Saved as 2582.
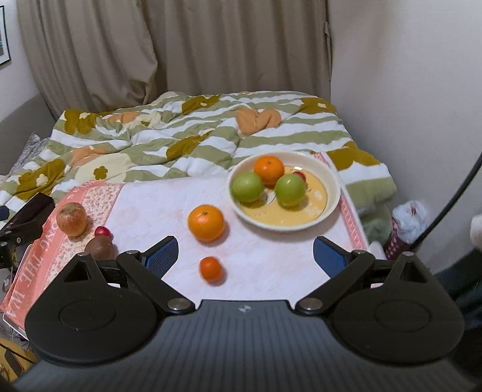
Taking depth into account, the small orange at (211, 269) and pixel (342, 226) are 21.9 centimeters apart.
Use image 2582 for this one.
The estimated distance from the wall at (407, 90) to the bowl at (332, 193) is 61.6 centimeters.
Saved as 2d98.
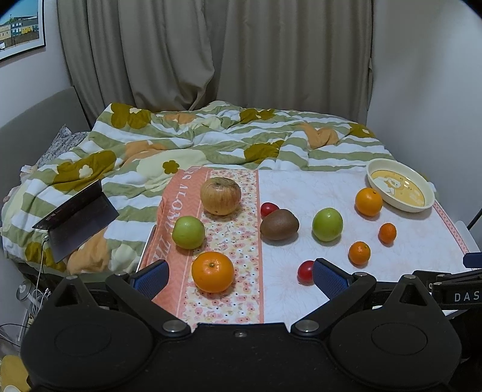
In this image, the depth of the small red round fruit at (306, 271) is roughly 29.8 centimeters.
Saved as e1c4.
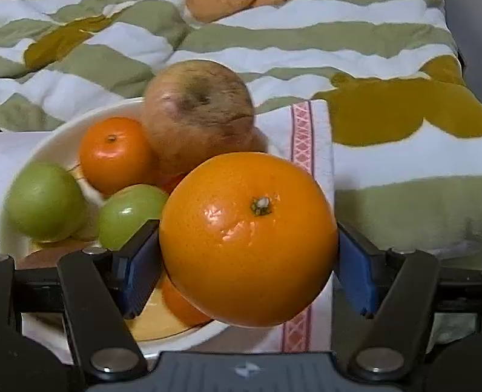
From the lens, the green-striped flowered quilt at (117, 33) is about 69.2 centimeters away.
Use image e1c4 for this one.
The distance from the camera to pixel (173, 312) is 25.6 centimeters.
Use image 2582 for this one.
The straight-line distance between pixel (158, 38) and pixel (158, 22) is 11.8 centimeters.
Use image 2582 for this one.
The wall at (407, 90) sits 61.1 centimeters from the camera.
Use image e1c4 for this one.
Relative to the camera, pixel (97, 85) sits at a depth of 63.8 centimeters.
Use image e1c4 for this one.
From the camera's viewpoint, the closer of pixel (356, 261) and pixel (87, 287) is pixel (87, 287).
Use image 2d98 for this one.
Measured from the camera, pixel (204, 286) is 27.9 centimeters away.
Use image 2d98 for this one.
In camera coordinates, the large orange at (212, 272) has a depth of 27.9 centimeters.
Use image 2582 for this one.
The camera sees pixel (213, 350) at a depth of 4.0 centimeters.
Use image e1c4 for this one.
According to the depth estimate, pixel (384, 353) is 6.3 centimeters from the camera.
